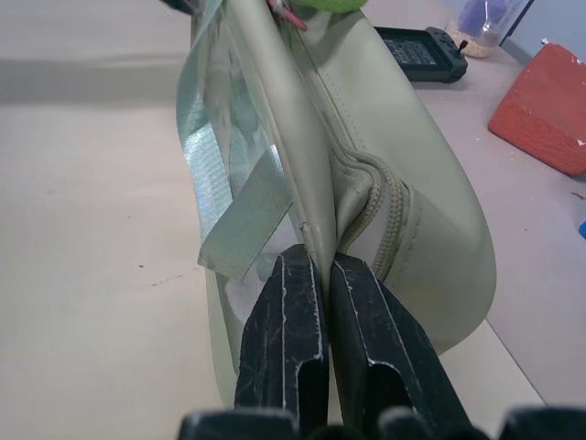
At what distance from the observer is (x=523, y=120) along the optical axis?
0.409 m

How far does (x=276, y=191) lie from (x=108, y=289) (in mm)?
173

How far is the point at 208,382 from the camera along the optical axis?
0.674 feet

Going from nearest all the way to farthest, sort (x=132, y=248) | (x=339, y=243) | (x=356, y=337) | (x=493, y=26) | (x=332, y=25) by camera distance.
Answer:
(x=356, y=337) < (x=339, y=243) < (x=332, y=25) < (x=132, y=248) < (x=493, y=26)

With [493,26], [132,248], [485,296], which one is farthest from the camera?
[493,26]

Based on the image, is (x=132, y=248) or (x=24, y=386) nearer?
(x=24, y=386)

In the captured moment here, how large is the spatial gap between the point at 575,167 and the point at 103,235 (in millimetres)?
487

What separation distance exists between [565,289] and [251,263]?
30.6 centimetres

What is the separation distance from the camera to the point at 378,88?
0.466 feet

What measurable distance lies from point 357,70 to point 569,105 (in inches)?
17.09

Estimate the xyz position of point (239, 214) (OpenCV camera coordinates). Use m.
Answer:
(-0.018, -0.002, 0.131)

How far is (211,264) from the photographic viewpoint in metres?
0.158

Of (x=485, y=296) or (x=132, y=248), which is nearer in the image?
(x=485, y=296)

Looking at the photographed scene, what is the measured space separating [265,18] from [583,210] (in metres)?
0.417

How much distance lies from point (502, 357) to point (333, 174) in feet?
0.765

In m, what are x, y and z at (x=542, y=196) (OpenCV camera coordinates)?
(0.272, -0.025, 0.383)

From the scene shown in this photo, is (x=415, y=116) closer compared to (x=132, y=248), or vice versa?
(x=415, y=116)

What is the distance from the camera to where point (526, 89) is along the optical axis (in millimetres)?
439

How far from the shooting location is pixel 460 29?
55.5 centimetres

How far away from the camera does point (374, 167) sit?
0.104m

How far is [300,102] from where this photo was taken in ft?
0.340

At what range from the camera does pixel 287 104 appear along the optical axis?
102 mm

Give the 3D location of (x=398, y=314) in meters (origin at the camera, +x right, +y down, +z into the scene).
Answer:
(0.021, 0.018, 0.067)
